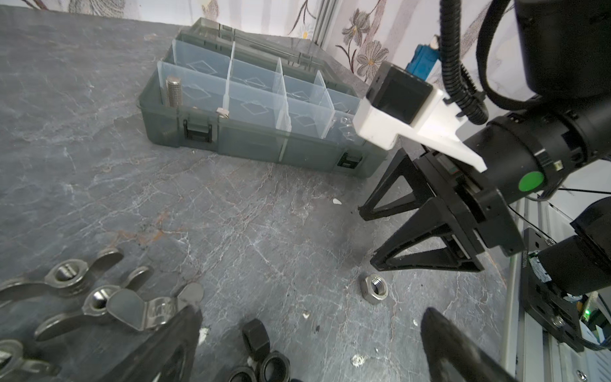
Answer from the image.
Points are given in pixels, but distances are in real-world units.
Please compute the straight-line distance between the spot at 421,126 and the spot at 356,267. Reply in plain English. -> The vector from the spot at 421,126 to the spot at 356,267 has a length of 147 mm.
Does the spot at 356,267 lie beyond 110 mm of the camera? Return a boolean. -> true
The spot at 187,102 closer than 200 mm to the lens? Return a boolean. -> false
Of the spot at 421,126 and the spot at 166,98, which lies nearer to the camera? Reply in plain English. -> Of the spot at 421,126 and the spot at 166,98, the camera is closer to the spot at 421,126.
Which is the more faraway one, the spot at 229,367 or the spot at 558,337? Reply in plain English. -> When the spot at 229,367 and the spot at 558,337 are compared by camera distance, the farther is the spot at 558,337.
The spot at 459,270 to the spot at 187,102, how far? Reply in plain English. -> distance from the spot at 459,270 to the spot at 187,102 is roughly 318 mm
